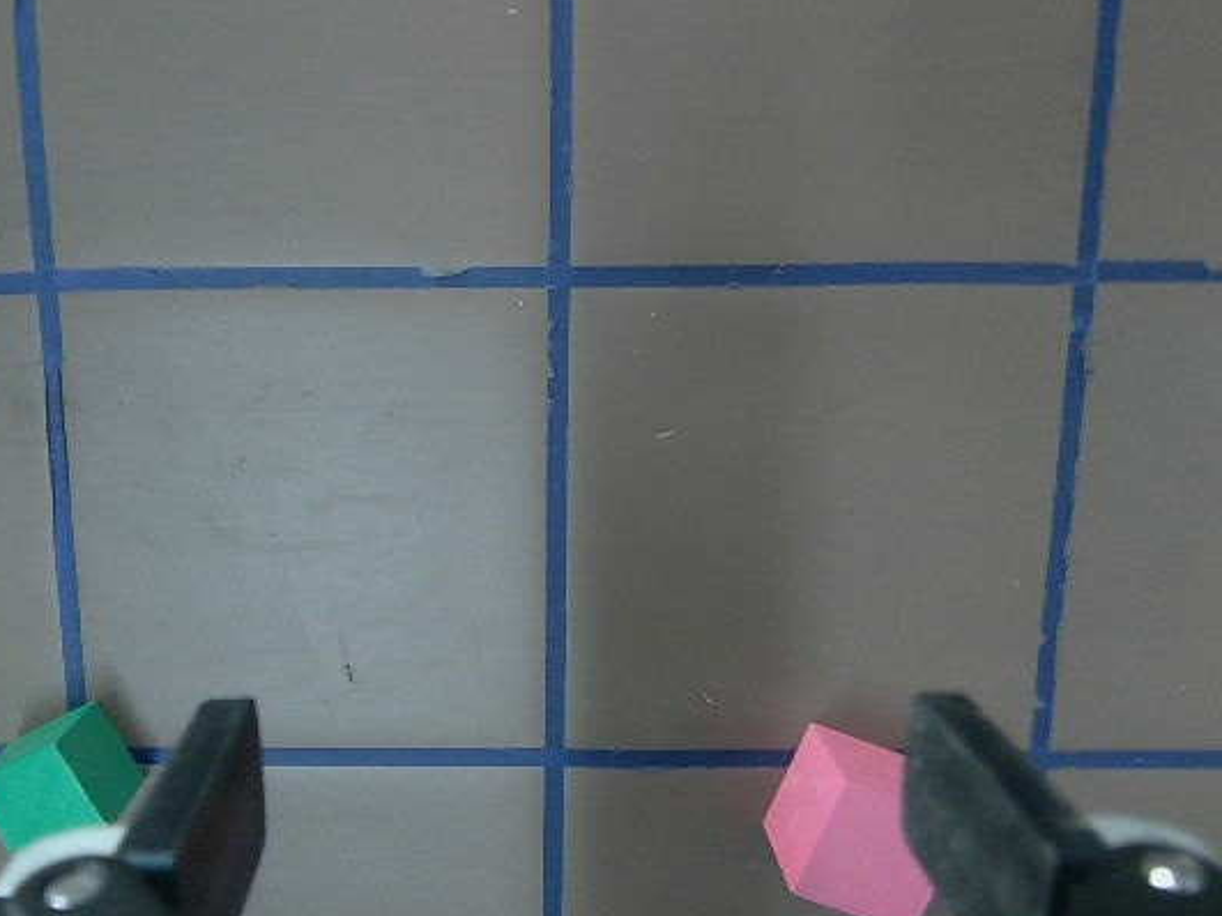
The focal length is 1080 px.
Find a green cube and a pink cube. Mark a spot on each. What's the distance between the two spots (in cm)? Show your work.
Green cube: at (58, 772), depth ≈ 48.3 cm
Pink cube: at (850, 829), depth ≈ 46.8 cm
Difference in the image plane ≈ 35.1 cm
Depth difference = 48.3 − 46.8 = 1.5 cm
Total distance = √(difference in the image plane² + depth difference²) = √(35.1² + 1.5²) = 35.1 cm
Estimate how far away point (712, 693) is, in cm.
52.9
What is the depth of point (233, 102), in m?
0.48
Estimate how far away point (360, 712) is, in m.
0.53
